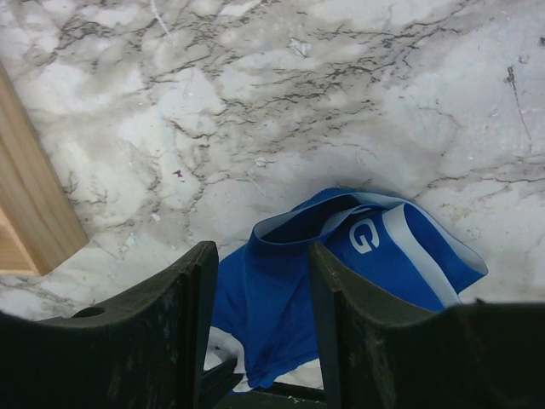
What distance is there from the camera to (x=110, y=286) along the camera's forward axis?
0.313 meters

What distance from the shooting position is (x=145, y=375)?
6.9 centimetres

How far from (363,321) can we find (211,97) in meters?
0.168

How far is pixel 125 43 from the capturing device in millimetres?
195

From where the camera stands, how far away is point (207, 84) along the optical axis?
0.193 m

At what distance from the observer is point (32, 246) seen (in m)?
0.242

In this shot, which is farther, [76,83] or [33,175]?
[33,175]

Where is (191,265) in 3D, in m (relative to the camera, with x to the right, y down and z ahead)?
(-0.028, 0.020, 0.112)

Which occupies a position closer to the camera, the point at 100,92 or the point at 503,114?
the point at 503,114

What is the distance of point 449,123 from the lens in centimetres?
16.6

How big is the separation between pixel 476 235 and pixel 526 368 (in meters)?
0.185

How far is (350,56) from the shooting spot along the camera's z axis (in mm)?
165

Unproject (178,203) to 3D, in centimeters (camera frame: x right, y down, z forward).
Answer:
(-7.0, -0.3, 24.1)

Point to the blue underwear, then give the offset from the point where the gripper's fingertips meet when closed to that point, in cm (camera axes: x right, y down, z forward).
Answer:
[409, 247], offset (7.8, 0.2, 2.9)

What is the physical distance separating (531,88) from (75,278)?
1.238 feet

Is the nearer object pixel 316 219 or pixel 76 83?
pixel 316 219

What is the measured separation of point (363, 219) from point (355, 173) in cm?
2.7

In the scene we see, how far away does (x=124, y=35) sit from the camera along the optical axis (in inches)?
7.59
